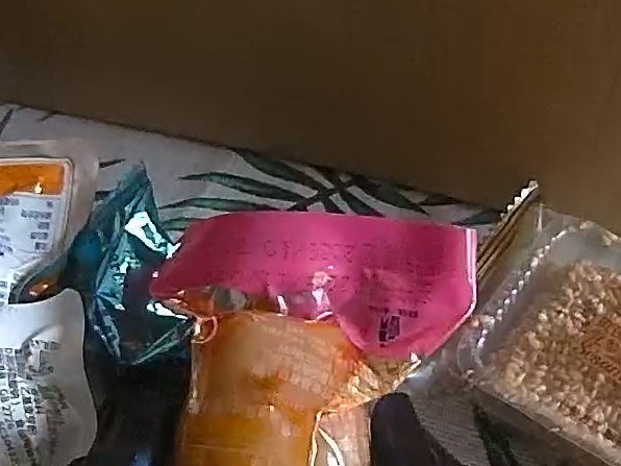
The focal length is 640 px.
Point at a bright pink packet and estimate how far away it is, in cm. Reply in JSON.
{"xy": [394, 284], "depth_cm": 11.0}
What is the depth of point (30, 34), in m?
0.188
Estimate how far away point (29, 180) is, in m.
0.158
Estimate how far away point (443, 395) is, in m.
0.128
